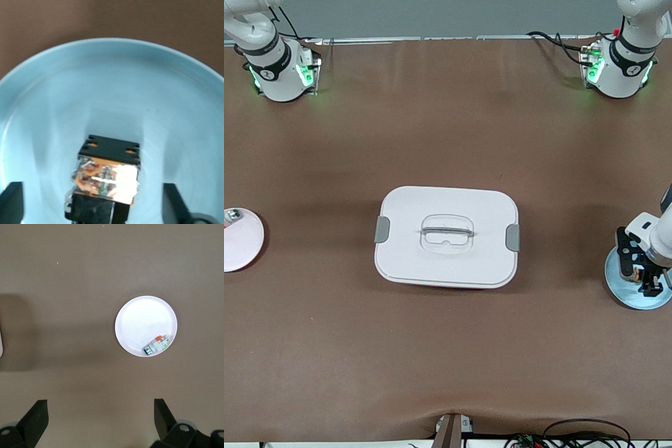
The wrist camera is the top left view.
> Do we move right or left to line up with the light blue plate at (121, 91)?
My answer: right.
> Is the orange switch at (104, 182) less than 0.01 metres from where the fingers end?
Nope
